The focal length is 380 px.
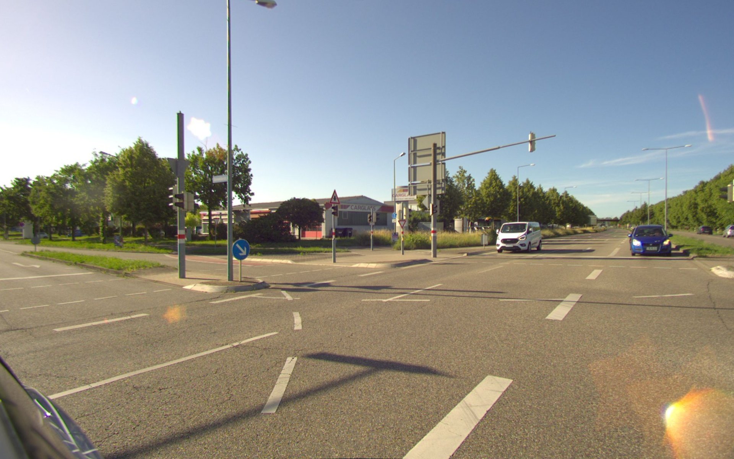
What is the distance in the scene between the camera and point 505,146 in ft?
61.9

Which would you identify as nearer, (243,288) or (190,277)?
(243,288)

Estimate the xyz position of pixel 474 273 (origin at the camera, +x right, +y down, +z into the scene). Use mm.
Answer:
(4063, 1571, 13734)

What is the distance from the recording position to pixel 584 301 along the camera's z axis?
8.01 metres

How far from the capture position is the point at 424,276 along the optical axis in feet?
42.5

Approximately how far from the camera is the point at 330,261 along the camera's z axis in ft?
69.5

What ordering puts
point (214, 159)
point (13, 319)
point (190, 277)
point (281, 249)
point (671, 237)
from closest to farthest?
point (13, 319) < point (190, 277) < point (671, 237) < point (281, 249) < point (214, 159)

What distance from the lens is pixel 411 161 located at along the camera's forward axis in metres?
22.5

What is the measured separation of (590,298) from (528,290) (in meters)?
1.39

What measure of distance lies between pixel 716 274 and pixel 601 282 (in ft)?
14.7

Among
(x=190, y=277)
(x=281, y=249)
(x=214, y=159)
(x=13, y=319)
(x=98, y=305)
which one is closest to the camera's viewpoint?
(x=13, y=319)

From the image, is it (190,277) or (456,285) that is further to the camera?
(190,277)

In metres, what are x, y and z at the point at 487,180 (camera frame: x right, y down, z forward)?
(19.21, -7.07, 58.28)

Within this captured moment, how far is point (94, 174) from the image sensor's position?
131 ft

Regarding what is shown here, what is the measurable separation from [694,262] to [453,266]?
33.2 feet

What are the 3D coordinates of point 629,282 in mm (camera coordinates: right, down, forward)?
(7430, 1467, 10586)

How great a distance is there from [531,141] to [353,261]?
10.6m

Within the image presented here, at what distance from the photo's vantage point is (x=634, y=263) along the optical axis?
1620 centimetres

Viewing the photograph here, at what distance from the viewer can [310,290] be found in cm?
1045

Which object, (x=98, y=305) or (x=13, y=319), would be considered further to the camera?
(x=98, y=305)

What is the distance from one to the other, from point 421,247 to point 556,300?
2420cm

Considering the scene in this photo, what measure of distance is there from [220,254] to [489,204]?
133ft

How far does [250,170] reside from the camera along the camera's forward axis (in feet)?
143
